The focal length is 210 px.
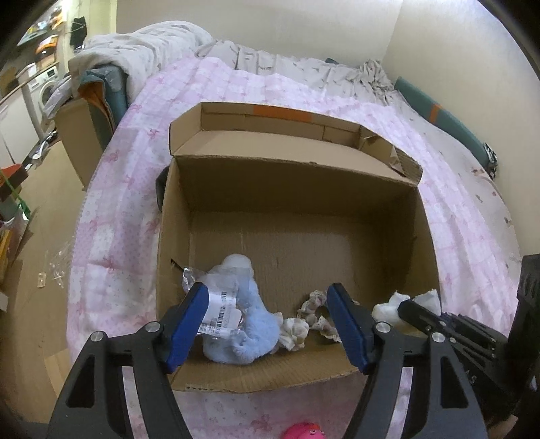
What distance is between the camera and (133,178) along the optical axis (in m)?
0.28

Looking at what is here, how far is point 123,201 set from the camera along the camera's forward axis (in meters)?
0.25

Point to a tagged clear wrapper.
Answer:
(243, 324)

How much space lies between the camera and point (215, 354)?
6.50 inches

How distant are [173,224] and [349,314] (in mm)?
148

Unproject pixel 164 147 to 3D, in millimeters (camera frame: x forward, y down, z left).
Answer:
(338, -157, 196)

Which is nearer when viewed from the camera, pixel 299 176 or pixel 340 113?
pixel 299 176

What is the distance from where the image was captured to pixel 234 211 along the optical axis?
26.3cm

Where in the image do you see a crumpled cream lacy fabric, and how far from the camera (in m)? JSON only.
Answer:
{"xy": [312, 312], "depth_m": 0.225}

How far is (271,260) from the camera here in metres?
0.25

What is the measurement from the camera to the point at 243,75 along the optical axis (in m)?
0.63

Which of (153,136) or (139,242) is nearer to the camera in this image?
(139,242)

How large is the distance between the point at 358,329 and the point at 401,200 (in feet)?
0.78

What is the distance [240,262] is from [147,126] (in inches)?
13.51

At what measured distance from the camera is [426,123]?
842mm

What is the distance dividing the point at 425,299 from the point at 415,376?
0.11m

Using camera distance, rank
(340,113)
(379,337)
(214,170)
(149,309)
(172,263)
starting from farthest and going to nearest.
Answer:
(340,113) > (149,309) > (214,170) > (172,263) > (379,337)

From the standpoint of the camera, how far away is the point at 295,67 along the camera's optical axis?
0.79m

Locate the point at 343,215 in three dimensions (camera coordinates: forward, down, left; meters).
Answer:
(0.294, -0.021, -0.113)
